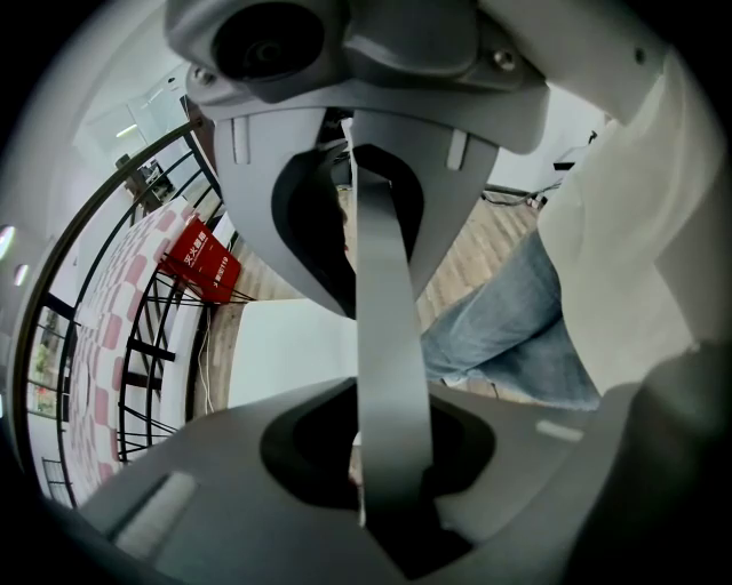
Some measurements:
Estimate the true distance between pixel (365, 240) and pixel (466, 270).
44.9 inches
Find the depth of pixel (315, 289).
3.3 inches
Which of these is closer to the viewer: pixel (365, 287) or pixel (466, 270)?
pixel (365, 287)
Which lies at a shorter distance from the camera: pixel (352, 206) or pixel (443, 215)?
pixel (443, 215)
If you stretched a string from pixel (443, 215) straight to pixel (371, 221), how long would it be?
1.5 inches
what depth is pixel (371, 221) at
3.3 inches
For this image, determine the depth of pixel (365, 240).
3.0 inches
